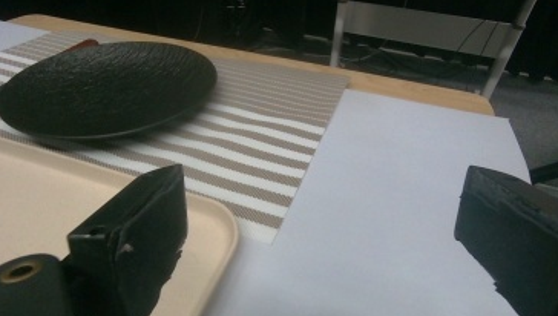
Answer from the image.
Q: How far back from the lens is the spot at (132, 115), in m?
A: 0.324 m, roughly.
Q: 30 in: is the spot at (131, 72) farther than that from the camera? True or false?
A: False
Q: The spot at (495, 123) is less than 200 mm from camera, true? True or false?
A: False
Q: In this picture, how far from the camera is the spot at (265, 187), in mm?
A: It's 271 mm away.
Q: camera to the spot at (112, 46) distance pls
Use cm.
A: Roughly 42.5 cm.
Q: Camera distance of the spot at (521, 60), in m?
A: About 1.840 m from the camera.
